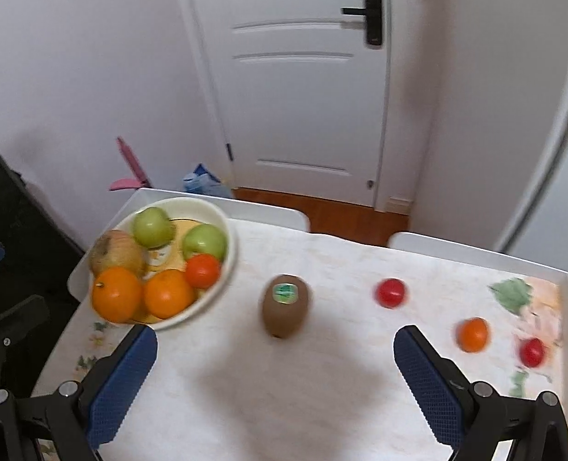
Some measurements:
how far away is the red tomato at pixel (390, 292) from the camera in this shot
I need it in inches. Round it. 10
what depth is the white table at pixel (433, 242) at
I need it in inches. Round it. 11
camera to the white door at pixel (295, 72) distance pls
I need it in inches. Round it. 39
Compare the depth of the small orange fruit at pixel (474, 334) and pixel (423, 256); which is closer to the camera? small orange fruit at pixel (474, 334)
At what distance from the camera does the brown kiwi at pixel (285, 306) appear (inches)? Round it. 10
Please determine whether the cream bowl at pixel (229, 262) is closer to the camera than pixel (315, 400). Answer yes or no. No
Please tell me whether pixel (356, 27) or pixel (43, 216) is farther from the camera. pixel (356, 27)
